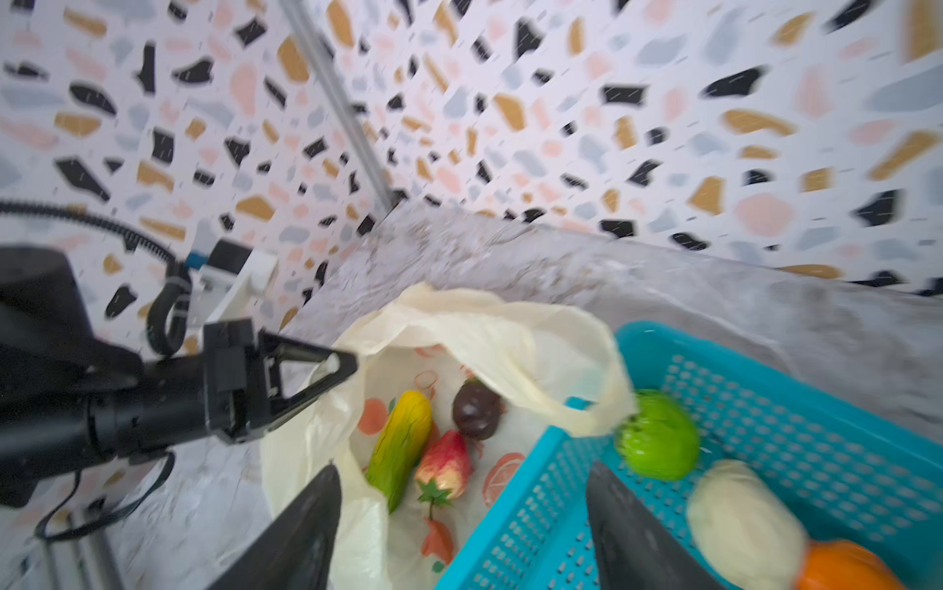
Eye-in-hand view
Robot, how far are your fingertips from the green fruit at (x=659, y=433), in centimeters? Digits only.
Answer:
26.8
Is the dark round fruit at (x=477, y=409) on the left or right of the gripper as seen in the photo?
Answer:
right
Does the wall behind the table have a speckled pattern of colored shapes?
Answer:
Yes, the wall is covered in irregular colored flecks on a white background.
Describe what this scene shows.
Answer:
A black robot gripper reaches in from the left over a gray marbled surface, with more dark gripper fingers at the bottom edge. A pale fabric bag holds several fruit- or vegetable-like items, and beside it a teal perforated basket holds a few more. The walls behind are covered in a white pattern with black, mustard, pink and gray flecks.
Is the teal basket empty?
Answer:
No, there are several objects inside the basket.
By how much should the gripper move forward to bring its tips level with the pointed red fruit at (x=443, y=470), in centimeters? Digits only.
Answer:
16.2
